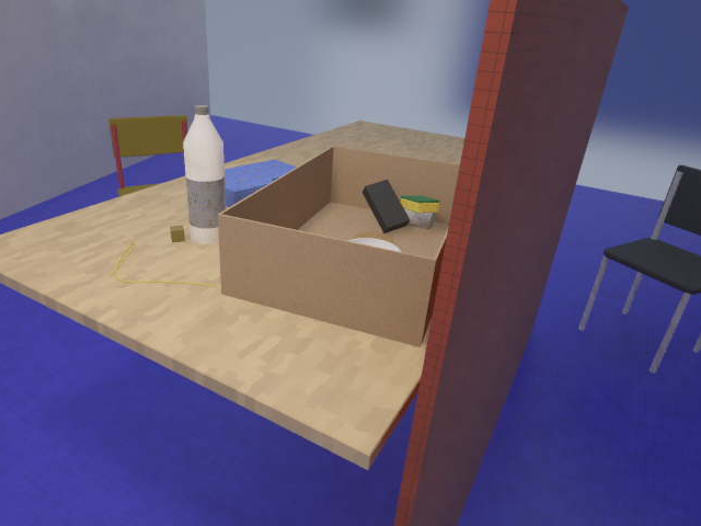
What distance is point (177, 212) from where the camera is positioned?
1.329 metres

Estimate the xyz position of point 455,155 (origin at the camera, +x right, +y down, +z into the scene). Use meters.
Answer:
(0.437, -0.452, 2.102)

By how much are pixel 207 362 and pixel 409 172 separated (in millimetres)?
808

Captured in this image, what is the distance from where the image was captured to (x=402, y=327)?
0.864 m

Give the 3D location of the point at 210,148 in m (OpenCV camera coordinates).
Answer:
(-0.306, -0.251, 1.071)

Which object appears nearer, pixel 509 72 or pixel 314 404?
pixel 509 72

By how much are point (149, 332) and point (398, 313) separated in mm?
431

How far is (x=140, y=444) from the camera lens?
5.749 ft

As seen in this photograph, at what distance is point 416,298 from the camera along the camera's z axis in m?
0.832

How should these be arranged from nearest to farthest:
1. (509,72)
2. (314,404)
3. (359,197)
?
(509,72) < (314,404) < (359,197)

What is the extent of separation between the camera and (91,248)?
110.0 cm

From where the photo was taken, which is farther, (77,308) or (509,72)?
(77,308)

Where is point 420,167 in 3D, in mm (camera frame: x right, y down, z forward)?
(187, -259, 1348)

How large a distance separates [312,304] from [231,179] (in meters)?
0.681

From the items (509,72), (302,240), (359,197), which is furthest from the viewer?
(359,197)

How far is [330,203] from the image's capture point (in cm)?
146.8

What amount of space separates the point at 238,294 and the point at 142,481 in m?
1.054

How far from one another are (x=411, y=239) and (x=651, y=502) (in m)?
1.321

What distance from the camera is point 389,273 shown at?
0.829 meters

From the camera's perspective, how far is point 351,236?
1.265 m

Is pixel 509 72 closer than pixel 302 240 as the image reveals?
Yes

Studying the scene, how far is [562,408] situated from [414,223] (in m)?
1.293

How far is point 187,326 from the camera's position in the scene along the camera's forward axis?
86.6 cm
